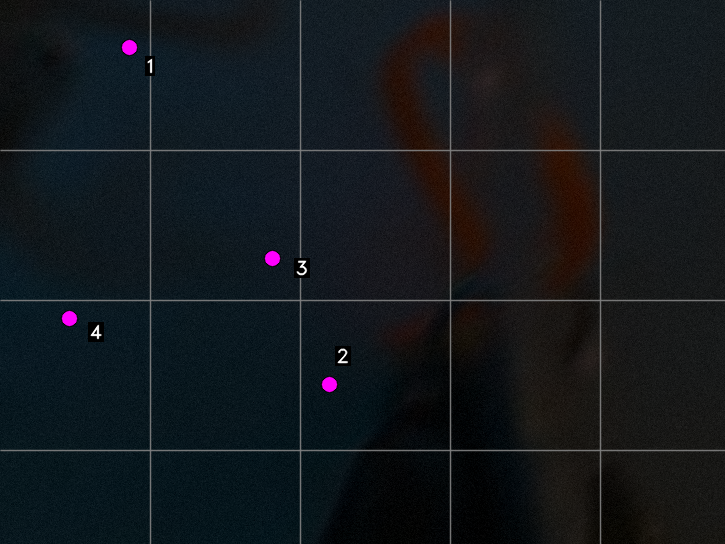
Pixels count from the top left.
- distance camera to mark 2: 13 centimetres.
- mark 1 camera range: 11 centimetres.
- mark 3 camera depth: 12 centimetres.
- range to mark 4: 11 centimetres.
